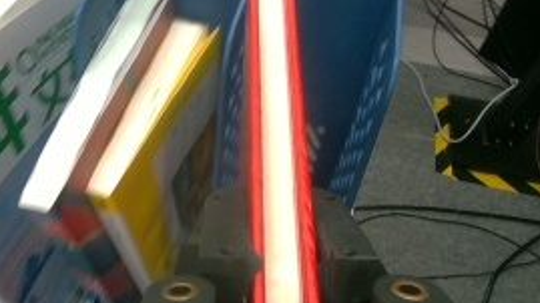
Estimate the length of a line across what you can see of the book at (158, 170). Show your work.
Physical size: about 15.5 cm
Endpoints: (119, 249), (220, 46)
Size in pixels = sqrt((220 - 119)^2 + (249 - 46)^2) = 227 px
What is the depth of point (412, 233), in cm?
117.6
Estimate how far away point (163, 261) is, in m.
0.34
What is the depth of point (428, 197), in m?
1.23
